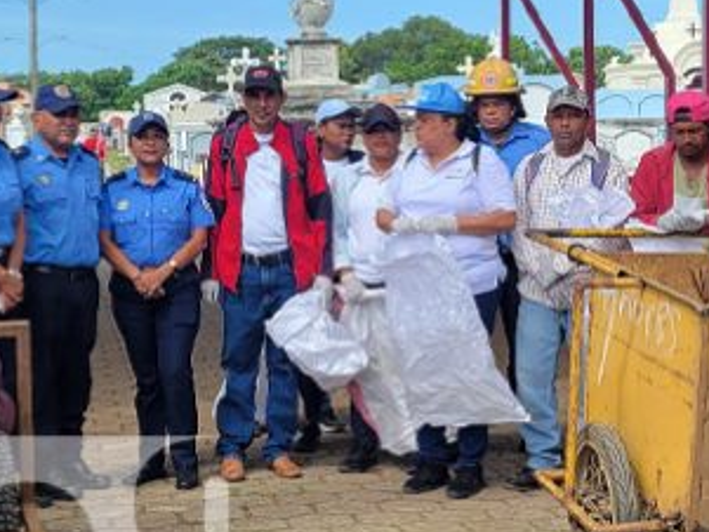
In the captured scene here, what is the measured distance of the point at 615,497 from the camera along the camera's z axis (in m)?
4.98

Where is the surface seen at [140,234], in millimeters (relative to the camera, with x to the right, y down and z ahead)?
(-1019, -152, 6938)

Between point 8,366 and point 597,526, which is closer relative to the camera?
point 597,526

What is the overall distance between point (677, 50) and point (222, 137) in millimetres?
33868

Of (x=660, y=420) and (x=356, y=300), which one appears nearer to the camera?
(x=660, y=420)

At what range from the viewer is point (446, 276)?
6.66 meters

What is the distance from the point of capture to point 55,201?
666cm

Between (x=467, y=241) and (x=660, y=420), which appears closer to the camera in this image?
(x=660, y=420)

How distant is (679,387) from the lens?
4827 mm

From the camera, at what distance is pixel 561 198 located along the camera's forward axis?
6.77m

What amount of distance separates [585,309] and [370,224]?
1.79 m

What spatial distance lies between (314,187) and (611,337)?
206 centimetres

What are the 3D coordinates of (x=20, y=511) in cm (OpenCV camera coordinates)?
(-116, 86, 499)

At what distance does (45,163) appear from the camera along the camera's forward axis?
6.68 m

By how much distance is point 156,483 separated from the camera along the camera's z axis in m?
7.06

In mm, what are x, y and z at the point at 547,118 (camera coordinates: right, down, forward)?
(874, -669, 6874)

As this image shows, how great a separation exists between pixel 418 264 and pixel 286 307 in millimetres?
726

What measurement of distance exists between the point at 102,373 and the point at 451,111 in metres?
5.14

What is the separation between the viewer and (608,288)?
545 cm

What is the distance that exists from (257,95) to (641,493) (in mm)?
2890

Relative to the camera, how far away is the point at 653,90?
3592cm
